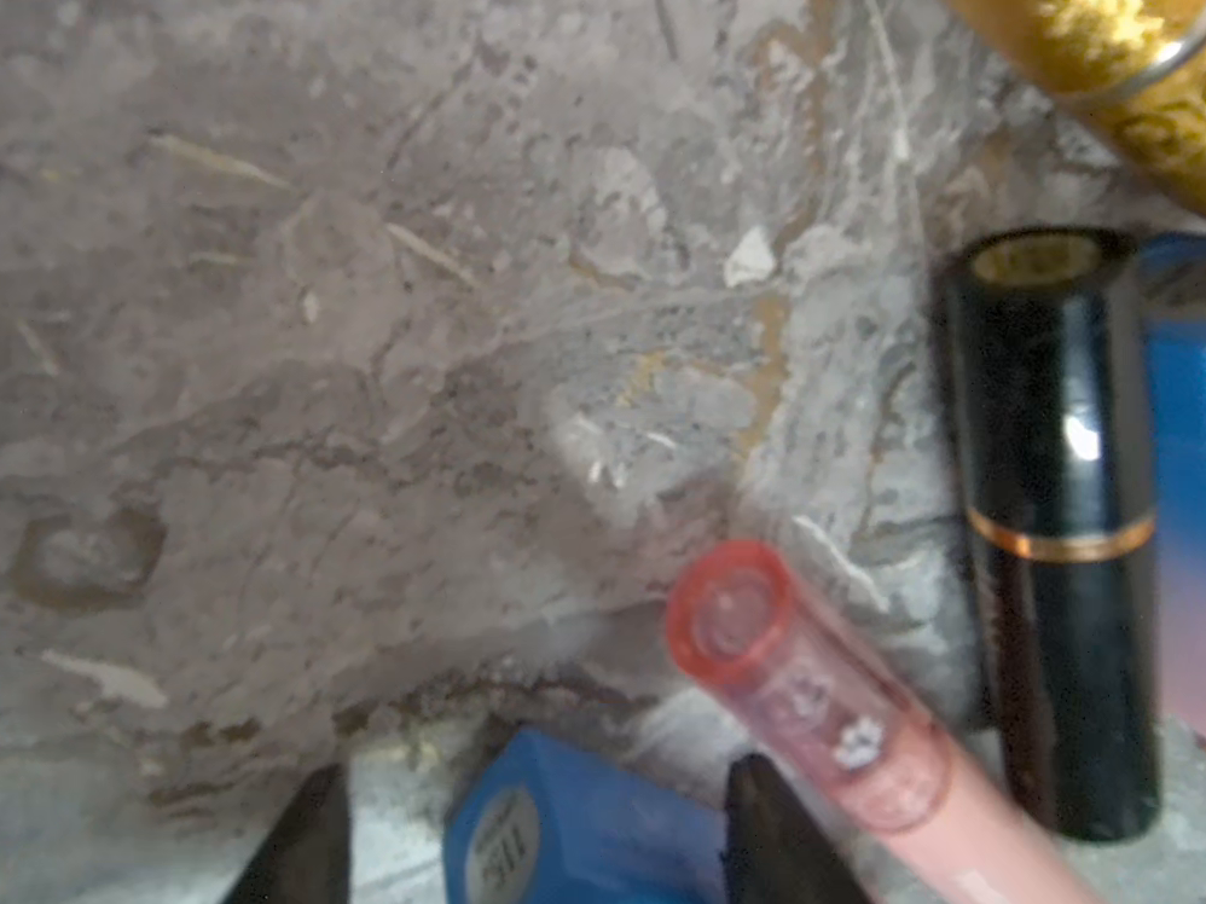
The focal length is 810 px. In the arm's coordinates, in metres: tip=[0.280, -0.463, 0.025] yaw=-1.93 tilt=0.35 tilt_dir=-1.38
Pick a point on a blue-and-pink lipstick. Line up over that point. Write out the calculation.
Blue-and-pink lipstick: pixel (579, 896)
Where the gripper would land: (538, 793)
Error right in the image ≈ 0.001 m
Error up in the image ≈ 0.000 m
Image right, in the arm's axes = (cos(yaw), sin(yaw)) = (cos(-1.93), sin(-1.93)) = (-0.352, -0.936)
Image up, in the arm's axes = (-sin(yaw), cos(yaw)) = (0.936, -0.352)
Move = error right × image right + error up × image up = 0.001 × (-0.352, -0.936) + 0.000 × (0.936, -0.352) = (0.000, -0.001) m
Goal = tip + move = (0.280, -0.463) + (0.000, -0.001) = (0.280, -0.464) m
Length of the move = √(0.000² + (-0.001)²) = 0.001 m
Lined up already (within 0.02 m)? 0.001 < 0.02, so yes
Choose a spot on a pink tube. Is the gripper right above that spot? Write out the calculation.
Pink tube: pixel (881, 771)
Where the gripper would land: (538, 793)
Error right in the image ≈ 0.040 m
Error up in the image ≈ 0.001 m
Image right, in the arm's axes = (cos(yaw), sin(yaw)) = (cos(-1.93), sin(-1.93)) = (-0.352, -0.936)
Image up, in the arm's axes = (-sin(yaw), cos(yaw)) = (0.936, -0.352)
Move = error right × image right + error up × image up = 0.040 × (-0.352, -0.936) + 0.001 × (0.936, -0.352) = (-0.013, -0.038) m
Goal = tip + move = (0.280, -0.463) + (-0.013, -0.038) = (0.267, -0.501) m
Length of the move = √((-0.013)² + (-0.038)²) = 0.040 m
Lined up (within 0.02 m)? 0.040 ≥ 0.02, so no
